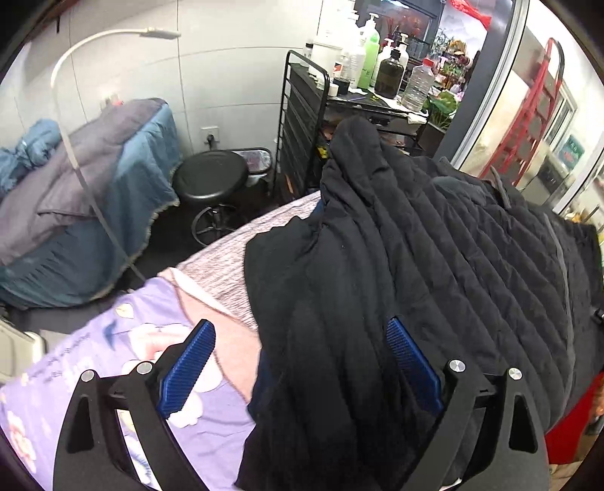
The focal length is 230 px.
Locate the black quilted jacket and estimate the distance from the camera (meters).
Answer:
(434, 257), 0.135 meters

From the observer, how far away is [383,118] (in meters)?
0.53

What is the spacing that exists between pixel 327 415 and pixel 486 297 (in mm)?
130

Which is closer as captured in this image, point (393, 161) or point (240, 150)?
point (393, 161)

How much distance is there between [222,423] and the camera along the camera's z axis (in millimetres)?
236

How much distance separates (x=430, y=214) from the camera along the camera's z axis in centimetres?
14.7

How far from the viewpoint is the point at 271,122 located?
100.5cm

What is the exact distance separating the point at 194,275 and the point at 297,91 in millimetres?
668

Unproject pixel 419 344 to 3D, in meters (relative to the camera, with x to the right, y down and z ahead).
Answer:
(0.046, 0.035, 0.078)

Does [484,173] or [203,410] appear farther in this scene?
[484,173]

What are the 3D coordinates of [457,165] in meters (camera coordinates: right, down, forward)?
(1.153, -0.661, 1.349)

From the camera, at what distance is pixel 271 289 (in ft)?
0.39

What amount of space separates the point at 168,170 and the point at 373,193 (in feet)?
2.74

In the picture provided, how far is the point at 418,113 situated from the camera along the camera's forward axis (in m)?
0.53

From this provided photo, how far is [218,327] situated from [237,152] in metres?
1.02

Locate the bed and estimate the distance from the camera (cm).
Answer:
(227, 257), 34.9 cm

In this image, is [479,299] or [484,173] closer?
[479,299]

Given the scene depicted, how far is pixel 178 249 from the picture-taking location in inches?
37.80

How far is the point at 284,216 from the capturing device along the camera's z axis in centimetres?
38.7
